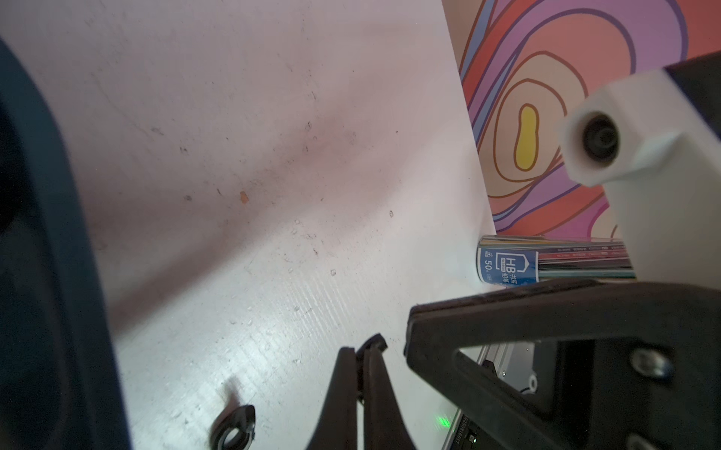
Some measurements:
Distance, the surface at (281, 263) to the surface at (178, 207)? About 59 millimetres
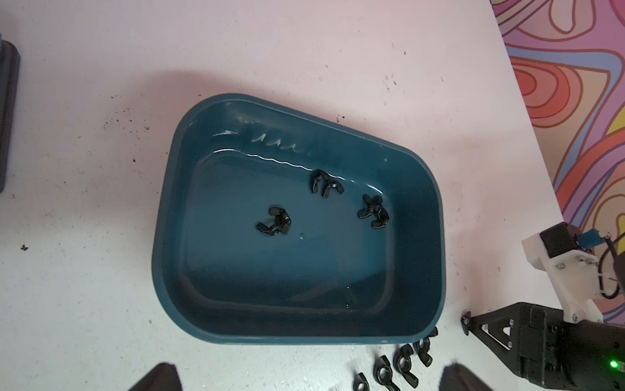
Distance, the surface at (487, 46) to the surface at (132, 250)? About 614 millimetres
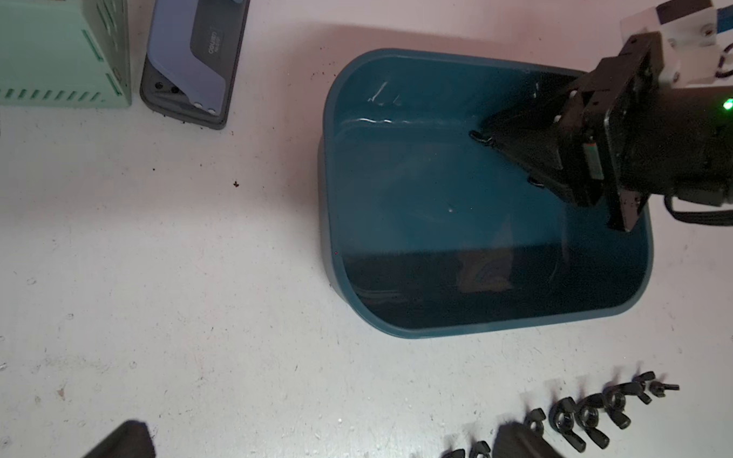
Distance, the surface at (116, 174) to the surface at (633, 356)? About 448 millimetres
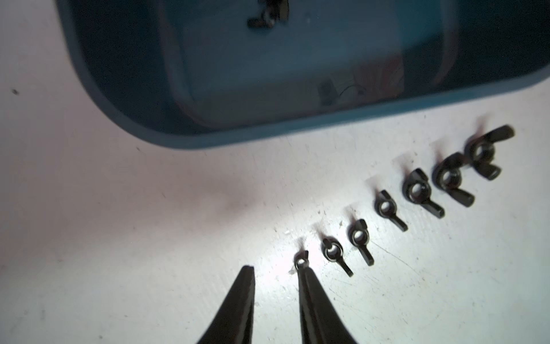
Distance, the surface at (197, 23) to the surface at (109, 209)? About 148 millimetres
